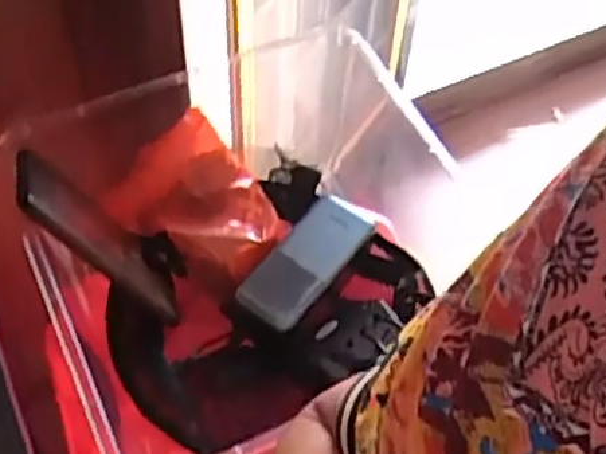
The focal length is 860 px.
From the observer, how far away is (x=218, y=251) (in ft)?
2.251

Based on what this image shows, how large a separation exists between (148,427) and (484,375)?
41.9cm

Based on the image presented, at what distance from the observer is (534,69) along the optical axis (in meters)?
1.497

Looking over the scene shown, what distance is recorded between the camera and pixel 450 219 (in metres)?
1.454

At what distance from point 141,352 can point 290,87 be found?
1.576ft

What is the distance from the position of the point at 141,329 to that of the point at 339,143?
0.613 metres

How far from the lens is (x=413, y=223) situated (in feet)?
4.710

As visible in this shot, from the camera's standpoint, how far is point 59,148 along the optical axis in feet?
2.129

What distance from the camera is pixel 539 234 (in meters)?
0.266

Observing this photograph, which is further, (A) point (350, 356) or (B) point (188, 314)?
(B) point (188, 314)

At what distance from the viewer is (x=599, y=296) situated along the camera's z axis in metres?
0.239

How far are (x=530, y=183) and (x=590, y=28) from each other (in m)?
0.296

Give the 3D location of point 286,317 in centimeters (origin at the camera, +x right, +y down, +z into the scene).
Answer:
(-1.2, 6.8, 64.3)

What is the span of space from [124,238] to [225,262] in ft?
0.266

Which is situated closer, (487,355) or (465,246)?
(487,355)

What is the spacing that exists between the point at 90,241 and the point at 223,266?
109 millimetres

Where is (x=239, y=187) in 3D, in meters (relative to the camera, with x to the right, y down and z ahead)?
(-0.053, -0.033, 0.719)

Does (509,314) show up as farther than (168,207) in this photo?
No

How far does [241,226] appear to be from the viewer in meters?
0.707

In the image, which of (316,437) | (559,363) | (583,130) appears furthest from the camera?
(583,130)

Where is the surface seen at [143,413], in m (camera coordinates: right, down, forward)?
(-0.120, 0.139, 0.645)

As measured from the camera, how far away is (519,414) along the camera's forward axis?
26.3cm

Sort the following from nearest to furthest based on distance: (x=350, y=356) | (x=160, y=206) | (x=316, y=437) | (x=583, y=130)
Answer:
(x=316, y=437) < (x=350, y=356) < (x=160, y=206) < (x=583, y=130)
